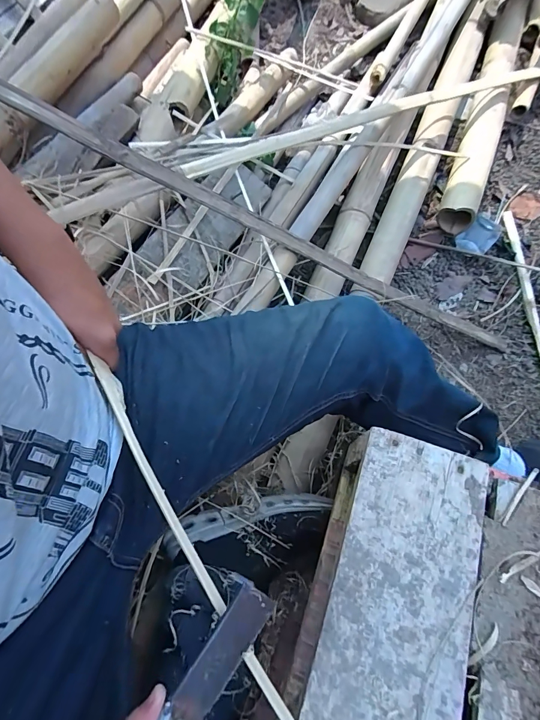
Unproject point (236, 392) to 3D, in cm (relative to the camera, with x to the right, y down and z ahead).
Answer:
(-3.7, 3.6, 41.3)

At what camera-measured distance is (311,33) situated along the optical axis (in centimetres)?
109.4

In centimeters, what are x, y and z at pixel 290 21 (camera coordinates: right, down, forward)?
(6.1, -100.6, 109.4)

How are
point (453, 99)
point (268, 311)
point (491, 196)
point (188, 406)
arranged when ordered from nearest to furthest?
point (188, 406), point (268, 311), point (453, 99), point (491, 196)

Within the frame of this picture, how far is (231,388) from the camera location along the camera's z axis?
413mm

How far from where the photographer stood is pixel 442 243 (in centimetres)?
84.7

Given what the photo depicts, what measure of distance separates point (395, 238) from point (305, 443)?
486mm

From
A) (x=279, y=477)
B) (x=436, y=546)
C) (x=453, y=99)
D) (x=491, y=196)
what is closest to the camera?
(x=436, y=546)

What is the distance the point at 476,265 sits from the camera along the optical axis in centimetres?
83.6

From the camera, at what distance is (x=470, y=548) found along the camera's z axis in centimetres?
33.6

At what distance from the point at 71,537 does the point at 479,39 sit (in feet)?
4.53

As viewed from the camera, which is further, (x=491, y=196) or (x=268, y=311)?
(x=491, y=196)

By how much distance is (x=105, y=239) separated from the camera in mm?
603

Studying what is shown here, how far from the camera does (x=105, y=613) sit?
0.33 meters

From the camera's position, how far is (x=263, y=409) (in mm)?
413

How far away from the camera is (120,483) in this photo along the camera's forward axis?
13.40 inches

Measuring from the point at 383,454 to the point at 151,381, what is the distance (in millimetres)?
255

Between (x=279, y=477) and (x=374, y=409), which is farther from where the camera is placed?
(x=279, y=477)

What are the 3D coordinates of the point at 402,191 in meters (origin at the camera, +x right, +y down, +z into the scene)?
(0.297, -0.377, 0.824)

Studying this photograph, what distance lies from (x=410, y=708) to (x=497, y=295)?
78.1 cm

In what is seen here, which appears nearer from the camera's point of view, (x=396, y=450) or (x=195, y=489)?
(x=396, y=450)

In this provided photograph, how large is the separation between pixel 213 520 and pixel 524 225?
94.4 centimetres

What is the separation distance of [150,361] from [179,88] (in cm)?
71.2
